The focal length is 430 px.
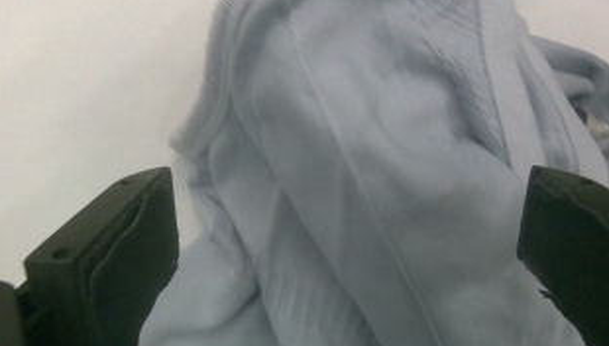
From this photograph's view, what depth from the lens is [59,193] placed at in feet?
0.65

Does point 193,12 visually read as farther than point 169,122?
Yes

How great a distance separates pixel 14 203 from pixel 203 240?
8.8cm

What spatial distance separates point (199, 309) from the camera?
183mm

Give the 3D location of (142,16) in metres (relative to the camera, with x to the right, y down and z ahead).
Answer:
(-0.093, -0.090, 0.243)

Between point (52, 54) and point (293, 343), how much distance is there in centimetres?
19.4

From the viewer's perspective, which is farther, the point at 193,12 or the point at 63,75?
the point at 193,12

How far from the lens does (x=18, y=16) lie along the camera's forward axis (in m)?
0.23

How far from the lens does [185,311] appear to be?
18.2 centimetres

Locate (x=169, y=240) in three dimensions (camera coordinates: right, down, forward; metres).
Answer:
(-0.029, 0.014, 0.091)

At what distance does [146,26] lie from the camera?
0.790ft

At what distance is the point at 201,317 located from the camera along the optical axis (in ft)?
0.60

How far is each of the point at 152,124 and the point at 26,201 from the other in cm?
6.7

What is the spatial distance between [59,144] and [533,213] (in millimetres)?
207

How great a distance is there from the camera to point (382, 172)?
10.5cm

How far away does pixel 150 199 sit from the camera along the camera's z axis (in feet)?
0.28

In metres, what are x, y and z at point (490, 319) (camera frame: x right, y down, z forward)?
(0.044, 0.034, 0.100)

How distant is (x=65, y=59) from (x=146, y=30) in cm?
4.5

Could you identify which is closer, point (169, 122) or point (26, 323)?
point (26, 323)

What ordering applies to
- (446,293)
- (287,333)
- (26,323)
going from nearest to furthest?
(26,323) → (446,293) → (287,333)

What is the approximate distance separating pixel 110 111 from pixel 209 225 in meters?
0.08

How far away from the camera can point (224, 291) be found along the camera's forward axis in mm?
186

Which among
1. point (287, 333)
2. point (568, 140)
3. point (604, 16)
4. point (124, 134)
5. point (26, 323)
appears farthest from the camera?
point (604, 16)
